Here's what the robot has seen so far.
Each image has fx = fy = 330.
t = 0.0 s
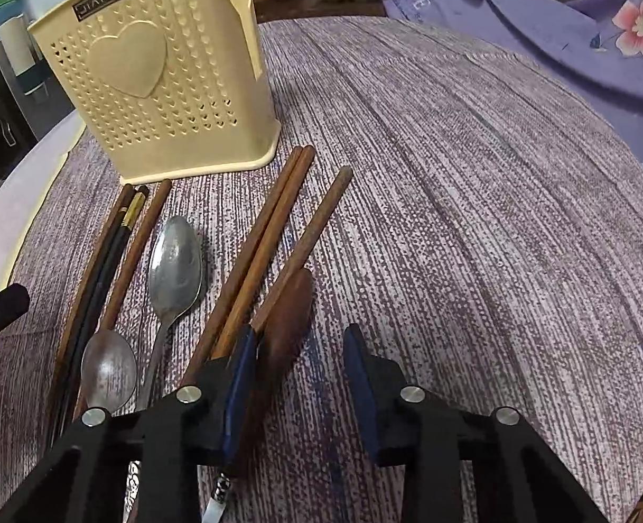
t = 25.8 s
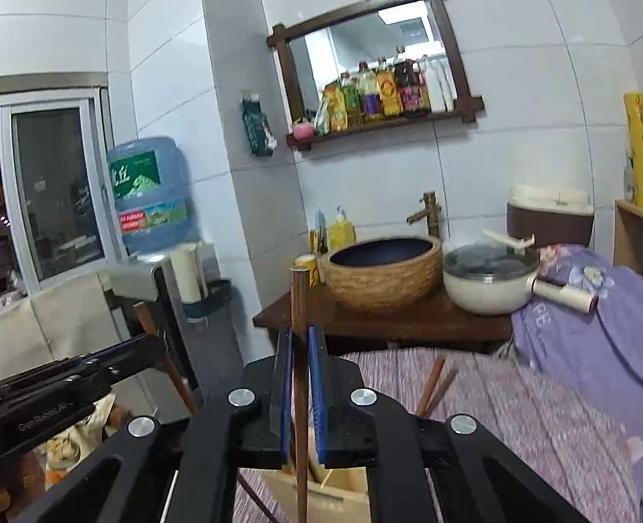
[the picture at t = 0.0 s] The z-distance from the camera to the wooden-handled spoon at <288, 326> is 5 inches.
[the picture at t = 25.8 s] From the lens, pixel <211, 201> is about 42 inches away.
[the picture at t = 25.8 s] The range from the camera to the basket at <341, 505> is 10 inches.
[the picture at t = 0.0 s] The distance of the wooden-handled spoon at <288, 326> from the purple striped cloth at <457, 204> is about 5 inches.
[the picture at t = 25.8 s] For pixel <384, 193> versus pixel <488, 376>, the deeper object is pixel <384, 193>.
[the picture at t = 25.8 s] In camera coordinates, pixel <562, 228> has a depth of 29 inches.
